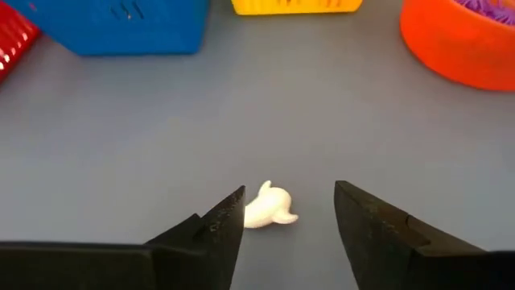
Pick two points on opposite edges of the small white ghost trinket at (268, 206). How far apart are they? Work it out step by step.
Actual span ≈ 2.2 cm
Edges: (265, 181), (271, 223)
Span in the image = √((271 - 265)² + (223 - 181)²) = 42 px
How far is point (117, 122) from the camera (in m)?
0.16
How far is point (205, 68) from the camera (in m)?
0.18
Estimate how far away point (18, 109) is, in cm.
16.4
